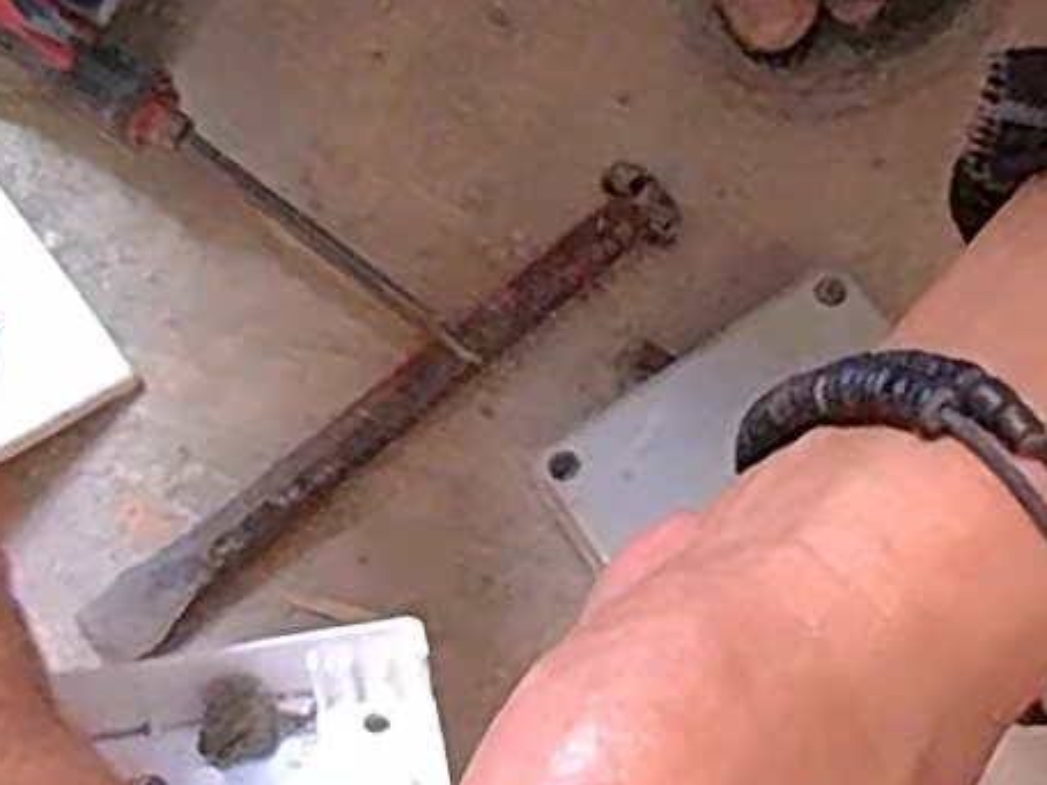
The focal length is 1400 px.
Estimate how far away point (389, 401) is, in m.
0.381
